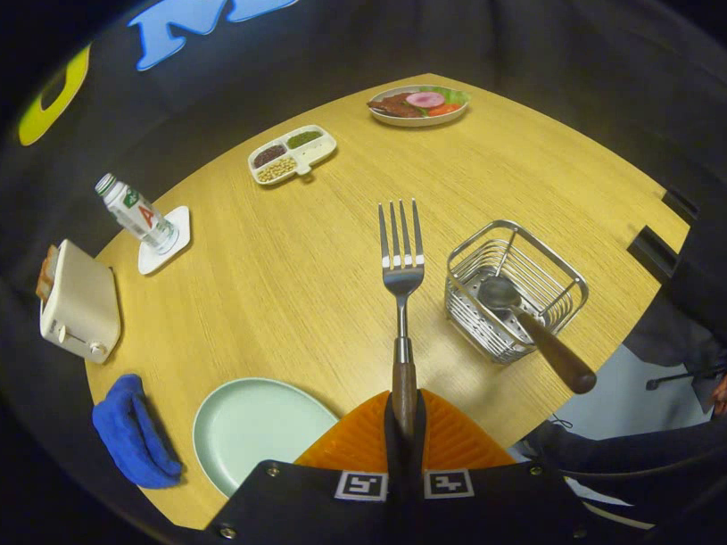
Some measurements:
Input: Could you work out the distance between the spoon near x=535, y=327 and the pale green plate near x=250, y=425?
Output: about 0.287 m
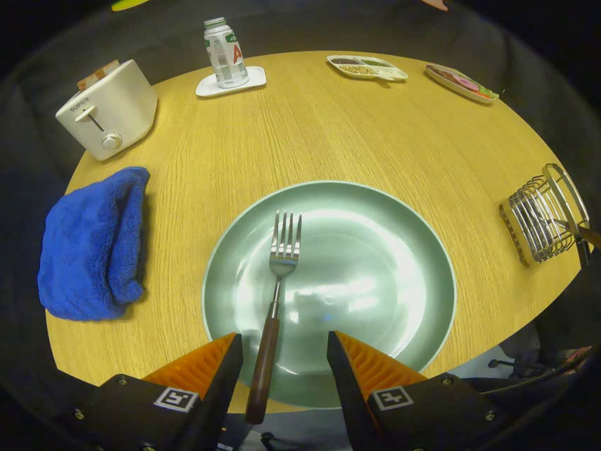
Input: Could you work out the distance between point x=354, y=153 and point x=341, y=131?
Output: about 0.048 m
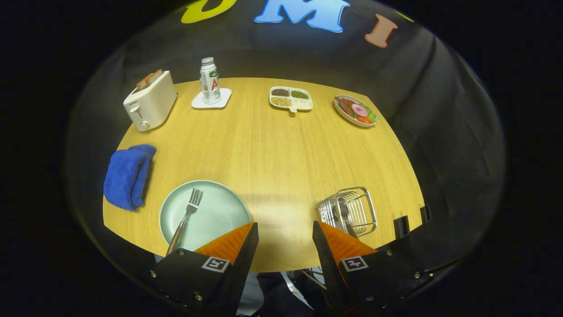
Input: Could you work out the distance between the fork near x=184, y=222 and point x=292, y=214?
Output: about 0.232 m
